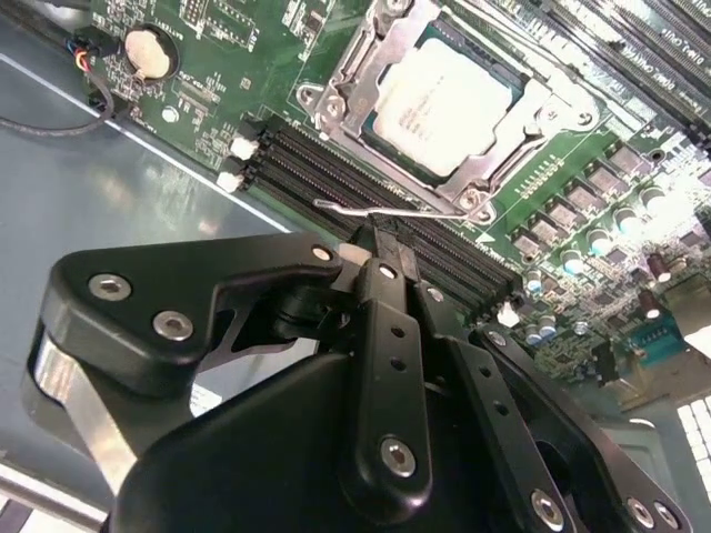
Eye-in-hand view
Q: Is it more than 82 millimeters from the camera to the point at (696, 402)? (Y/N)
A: Y
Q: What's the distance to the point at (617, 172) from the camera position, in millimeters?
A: 173 millimeters
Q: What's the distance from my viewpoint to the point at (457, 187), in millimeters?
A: 187 millimeters
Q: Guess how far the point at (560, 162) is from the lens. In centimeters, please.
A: 17.7 centimeters
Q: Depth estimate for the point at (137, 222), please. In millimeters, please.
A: 185 millimeters
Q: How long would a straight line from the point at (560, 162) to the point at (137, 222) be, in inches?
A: 6.9 inches
